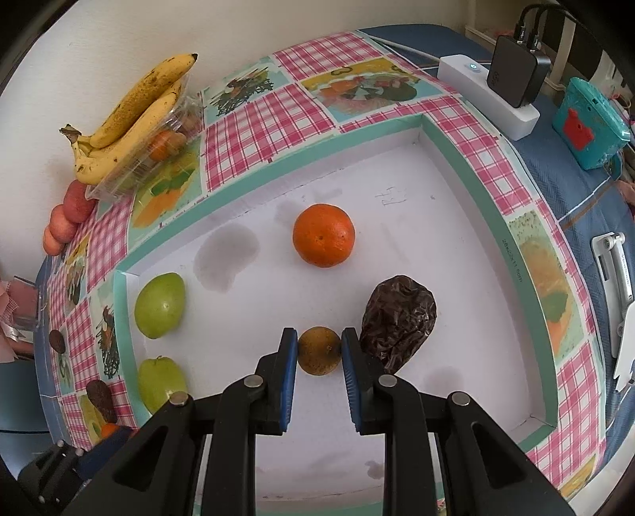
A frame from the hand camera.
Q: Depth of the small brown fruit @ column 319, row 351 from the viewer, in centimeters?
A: ~11.7 cm.
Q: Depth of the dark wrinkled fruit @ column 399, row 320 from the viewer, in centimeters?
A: ~10.4 cm.
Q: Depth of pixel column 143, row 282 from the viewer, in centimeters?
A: ~18.6 cm.
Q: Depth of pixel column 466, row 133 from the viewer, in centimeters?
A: ~14.5 cm.
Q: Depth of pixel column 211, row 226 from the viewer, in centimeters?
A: ~17.4 cm.
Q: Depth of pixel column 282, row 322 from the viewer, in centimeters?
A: ~14.7 cm.
